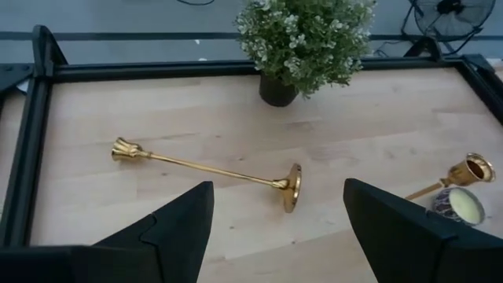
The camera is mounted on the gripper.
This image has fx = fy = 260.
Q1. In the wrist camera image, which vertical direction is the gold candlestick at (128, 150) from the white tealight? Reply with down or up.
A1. up

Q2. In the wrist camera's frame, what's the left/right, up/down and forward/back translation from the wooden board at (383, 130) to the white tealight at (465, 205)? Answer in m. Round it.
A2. right 0.08 m / down 0.12 m / back 0.09 m

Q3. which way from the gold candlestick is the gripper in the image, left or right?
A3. right

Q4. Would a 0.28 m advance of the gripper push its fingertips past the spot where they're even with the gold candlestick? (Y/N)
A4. Y

